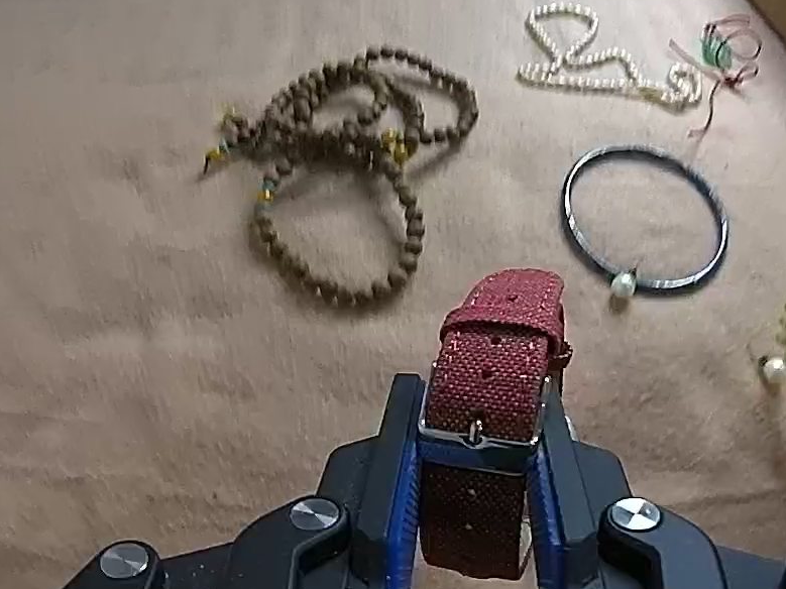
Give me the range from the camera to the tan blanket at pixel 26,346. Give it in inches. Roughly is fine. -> 7 inches.
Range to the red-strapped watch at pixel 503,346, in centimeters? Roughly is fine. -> 10 centimeters.
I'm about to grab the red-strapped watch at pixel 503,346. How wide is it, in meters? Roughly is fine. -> 0.02 meters.
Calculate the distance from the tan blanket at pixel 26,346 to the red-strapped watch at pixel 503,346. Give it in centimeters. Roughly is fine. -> 19 centimeters.
